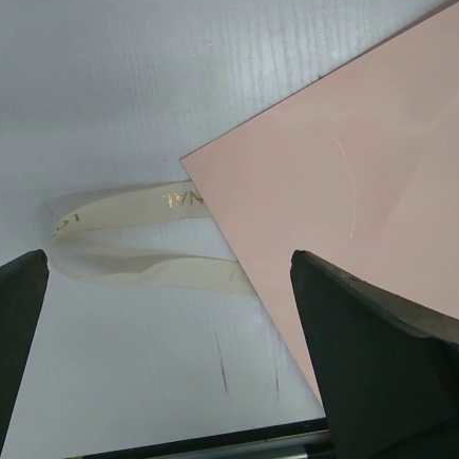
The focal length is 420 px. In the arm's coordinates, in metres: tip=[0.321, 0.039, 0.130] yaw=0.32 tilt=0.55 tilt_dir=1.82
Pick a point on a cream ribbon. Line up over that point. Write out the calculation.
Cream ribbon: pixel (132, 210)
Where the gripper would land: (161, 178)
Error right in the picture ≈ -0.019 m
Error up in the picture ≈ -0.020 m
Picture right, in the arm's axes = (cos(yaw), sin(yaw)) = (cos(0.32), sin(0.32)) = (0.949, 0.315)
Picture up, in the arm's axes = (-sin(yaw), cos(yaw)) = (-0.315, 0.949)
Move = error right × picture right + error up × picture up = -0.019 × (0.949, 0.315) + (-0.020) × (-0.315, 0.949) = (-0.012, -0.025) m
New position = tip + move = (0.321, 0.039) + (-0.012, -0.025) = (0.309, 0.014) m
Length of the move = √((-0.012)² + (-0.025)²) = 0.028 m
Lined up before the move (within 0.02 m)? 0.028 ≥ 0.02, so no
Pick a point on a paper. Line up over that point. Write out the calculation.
Paper: pixel (380, 186)
Where the gripper would land: (161, 178)
Error right in the picture ≈ 0.140 m
Error up in the picture ≈ -0.005 m
Picture right, in the arm's axes = (cos(yaw), sin(yaw)) = (cos(0.32), sin(0.32)) = (0.949, 0.315)
Picture up, in the arm's axes = (-sin(yaw), cos(yaw)) = (-0.315, 0.949)
Move = error right × picture right + error up × picture up = 0.140 × (0.949, 0.315) + (-0.005) × (-0.315, 0.949) = (0.134, 0.039) m
New position = tip + move = (0.321, 0.039) + (0.134, 0.039) = (0.455, 0.078) m
Length of the move = √(0.134² + 0.039²) = 0.140 m
Lined up before the move (within 0.02 m)? 0.140 ≥ 0.02, so no
